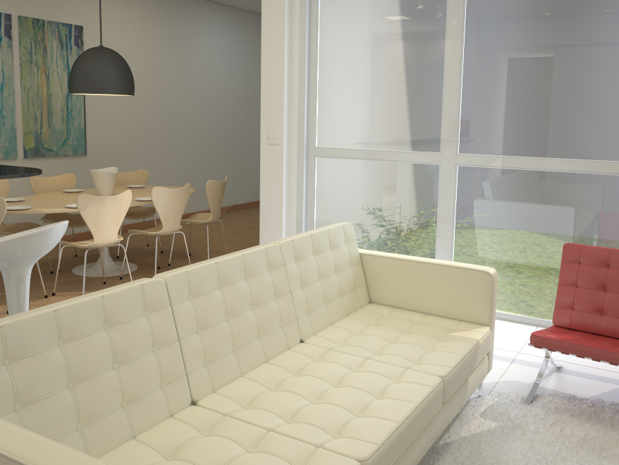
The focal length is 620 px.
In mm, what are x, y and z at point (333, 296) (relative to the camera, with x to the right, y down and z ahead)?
(133, 346, 3402)

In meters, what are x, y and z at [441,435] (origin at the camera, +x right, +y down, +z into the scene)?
(0.65, 0.99, 3.10)

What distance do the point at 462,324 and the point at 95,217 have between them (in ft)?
10.2

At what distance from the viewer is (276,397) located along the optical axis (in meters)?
2.49

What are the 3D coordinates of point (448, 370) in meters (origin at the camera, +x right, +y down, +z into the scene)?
(0.62, 0.61, 2.79)

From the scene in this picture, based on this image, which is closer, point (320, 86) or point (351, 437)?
point (351, 437)

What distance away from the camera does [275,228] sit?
5694 millimetres

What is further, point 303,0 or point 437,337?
point 303,0

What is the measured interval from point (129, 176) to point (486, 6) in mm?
4368

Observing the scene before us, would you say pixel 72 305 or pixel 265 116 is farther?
pixel 265 116

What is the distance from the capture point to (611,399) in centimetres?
353

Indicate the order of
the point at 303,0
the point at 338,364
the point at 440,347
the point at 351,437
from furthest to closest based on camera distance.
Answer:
1. the point at 303,0
2. the point at 440,347
3. the point at 338,364
4. the point at 351,437

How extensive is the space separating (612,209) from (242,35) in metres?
6.95

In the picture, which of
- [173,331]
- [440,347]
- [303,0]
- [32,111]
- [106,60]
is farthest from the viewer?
[32,111]

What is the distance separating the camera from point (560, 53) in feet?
14.4

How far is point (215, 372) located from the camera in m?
2.55

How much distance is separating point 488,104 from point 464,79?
268 mm

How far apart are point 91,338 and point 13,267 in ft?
3.68

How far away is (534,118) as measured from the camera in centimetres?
454

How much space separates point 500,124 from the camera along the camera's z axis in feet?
15.3

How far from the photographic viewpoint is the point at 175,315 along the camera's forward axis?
7.91 feet

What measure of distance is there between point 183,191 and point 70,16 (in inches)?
114

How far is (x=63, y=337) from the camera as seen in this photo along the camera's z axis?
2.01 meters
